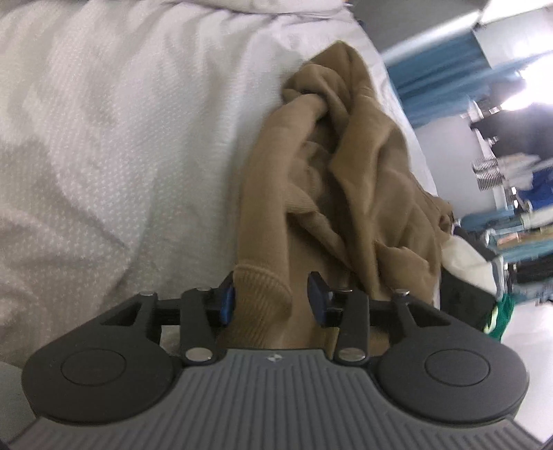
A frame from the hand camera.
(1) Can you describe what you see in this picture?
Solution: A two-fingered black gripper is over a rumpled brown cloth lying on pale grey fabric, with blurry, colourful items in the background at the right.
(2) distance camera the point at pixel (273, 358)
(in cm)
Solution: around 6.2 centimetres
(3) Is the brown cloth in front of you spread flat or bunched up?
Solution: Bunched up
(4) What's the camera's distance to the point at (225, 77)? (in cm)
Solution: around 26.8 centimetres
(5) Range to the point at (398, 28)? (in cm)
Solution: around 113.4 centimetres
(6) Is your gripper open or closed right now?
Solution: Your gripper is open, with its two fingers apart.
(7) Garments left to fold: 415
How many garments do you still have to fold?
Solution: There are 415 garments left to fold.
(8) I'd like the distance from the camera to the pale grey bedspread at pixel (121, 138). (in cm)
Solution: around 17.8 centimetres
